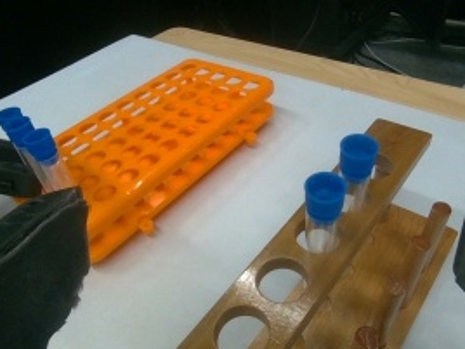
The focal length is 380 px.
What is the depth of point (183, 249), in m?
0.294
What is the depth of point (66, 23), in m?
1.156
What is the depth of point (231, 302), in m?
0.159
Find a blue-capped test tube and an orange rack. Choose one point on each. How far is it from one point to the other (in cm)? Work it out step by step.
Blue-capped test tube: at (325, 184), depth ≈ 15.3 cm
Orange rack: at (139, 150), depth ≈ 32.2 cm
Gap across the image ≈ 12.0 cm
Depth gap = 32.2 − 15.3 = 16.9 cm
Distance = √(gap across the image² + depth gap²) = √(12.0² + 16.9²) = 20.7 cm
